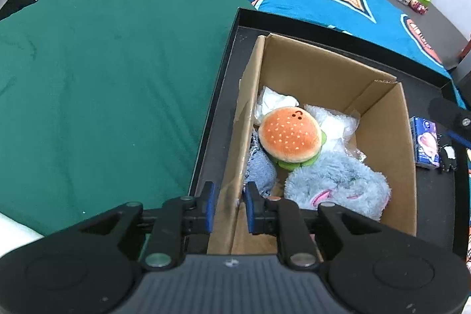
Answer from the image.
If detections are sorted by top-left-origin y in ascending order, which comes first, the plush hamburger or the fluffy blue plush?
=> the plush hamburger
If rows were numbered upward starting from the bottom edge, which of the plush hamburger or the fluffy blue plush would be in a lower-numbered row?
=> the fluffy blue plush
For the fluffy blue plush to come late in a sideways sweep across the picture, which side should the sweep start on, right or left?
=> left
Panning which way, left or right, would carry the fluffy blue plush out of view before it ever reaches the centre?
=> left
